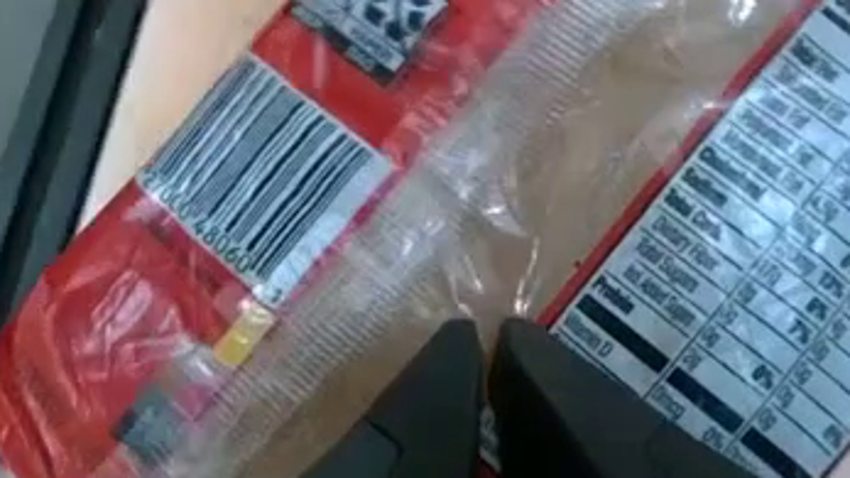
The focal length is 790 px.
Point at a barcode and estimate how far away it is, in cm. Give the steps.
Pixel: (265, 177)
Edge pixels: (207, 245), (321, 107)
Span in the image = √((321 - 207)² + (245 - 107)²) = 179 px
Actual span ≈ 2.4 cm
Distance from the camera = focal length × actual span / span in the image = 790 × 2.4 / 179 = 10.6 cm
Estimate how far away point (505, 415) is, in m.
0.09
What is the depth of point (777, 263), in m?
0.10
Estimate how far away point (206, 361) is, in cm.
10.4
